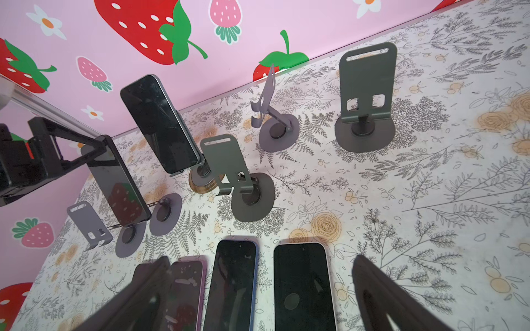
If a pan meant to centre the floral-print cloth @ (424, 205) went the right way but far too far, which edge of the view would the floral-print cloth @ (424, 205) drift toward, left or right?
left
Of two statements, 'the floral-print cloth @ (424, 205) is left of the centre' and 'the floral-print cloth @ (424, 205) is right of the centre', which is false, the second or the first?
the first
